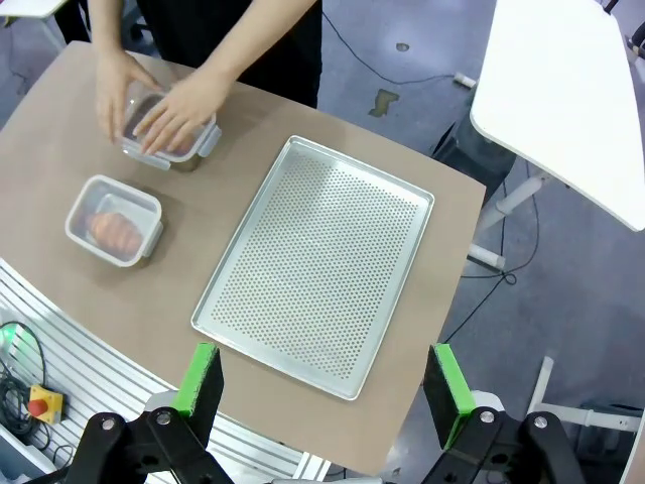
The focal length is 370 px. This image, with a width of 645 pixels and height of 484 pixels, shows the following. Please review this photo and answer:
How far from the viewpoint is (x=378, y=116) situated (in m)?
1.787

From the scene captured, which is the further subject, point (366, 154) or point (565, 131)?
point (565, 131)

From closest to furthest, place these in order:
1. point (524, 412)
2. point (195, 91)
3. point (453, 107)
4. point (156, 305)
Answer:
point (195, 91) < point (156, 305) < point (524, 412) < point (453, 107)

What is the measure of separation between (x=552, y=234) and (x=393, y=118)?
1.045 m

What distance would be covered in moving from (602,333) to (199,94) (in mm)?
2114

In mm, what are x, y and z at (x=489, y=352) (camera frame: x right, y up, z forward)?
(751, -466, 1491)

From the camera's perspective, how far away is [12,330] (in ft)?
2.218

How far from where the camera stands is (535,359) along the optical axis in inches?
58.60

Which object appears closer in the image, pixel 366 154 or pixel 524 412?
pixel 366 154

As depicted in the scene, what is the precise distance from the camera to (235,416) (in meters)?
0.556

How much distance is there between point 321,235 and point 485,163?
0.908 m

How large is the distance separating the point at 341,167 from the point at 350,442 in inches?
19.59

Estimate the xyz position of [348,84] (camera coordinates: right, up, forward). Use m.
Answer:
(0.135, 0.890, 1.830)

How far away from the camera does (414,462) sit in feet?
4.419

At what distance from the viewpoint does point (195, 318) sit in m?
0.589

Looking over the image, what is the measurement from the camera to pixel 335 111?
1.777 meters

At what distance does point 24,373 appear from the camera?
654 mm

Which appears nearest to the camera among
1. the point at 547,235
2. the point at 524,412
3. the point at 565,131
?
the point at 565,131

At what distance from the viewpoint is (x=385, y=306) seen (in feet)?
2.027

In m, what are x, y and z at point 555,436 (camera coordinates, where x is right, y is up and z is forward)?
(0.063, -0.050, 0.075)

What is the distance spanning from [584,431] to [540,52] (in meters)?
1.782

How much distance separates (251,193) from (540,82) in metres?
0.830
